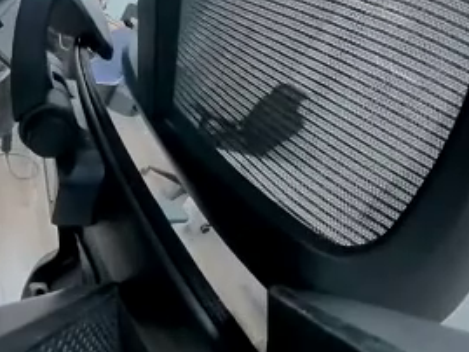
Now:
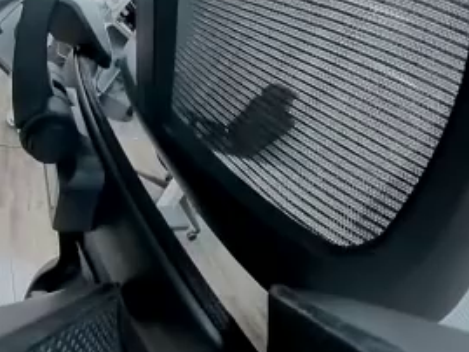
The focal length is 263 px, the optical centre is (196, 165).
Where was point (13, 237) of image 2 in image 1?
[42, 238]
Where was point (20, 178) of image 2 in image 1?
[41, 178]
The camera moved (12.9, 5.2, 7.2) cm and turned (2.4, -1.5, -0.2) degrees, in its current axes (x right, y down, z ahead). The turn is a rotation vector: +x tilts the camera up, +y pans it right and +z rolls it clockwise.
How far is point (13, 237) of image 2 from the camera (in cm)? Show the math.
Match in image 1: (42, 238)
Lens distortion: too large to triangulate
Depth by eye ~ 95.8 cm
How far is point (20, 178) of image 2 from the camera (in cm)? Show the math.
Match in image 1: (41, 178)
Lens distortion: too large to triangulate
Depth by eye ~ 120.9 cm
